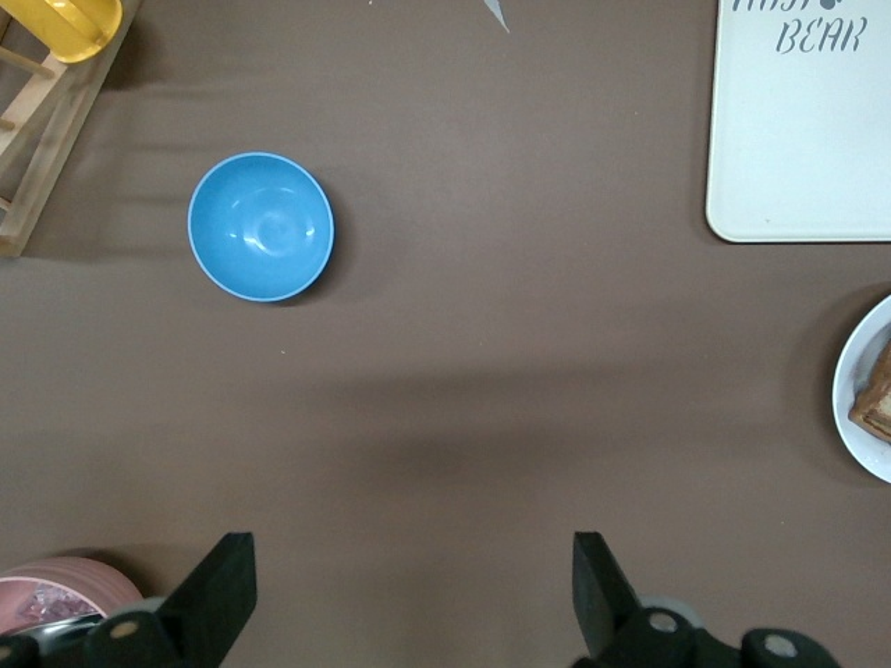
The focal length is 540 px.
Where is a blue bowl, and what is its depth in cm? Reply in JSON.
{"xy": [261, 221], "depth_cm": 52.5}
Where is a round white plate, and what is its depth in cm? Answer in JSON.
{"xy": [870, 334], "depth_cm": 53.0}
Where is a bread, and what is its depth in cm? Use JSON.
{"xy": [870, 411], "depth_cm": 52.4}
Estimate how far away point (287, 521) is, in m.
0.582
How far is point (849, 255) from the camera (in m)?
0.537
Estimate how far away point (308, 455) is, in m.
0.571
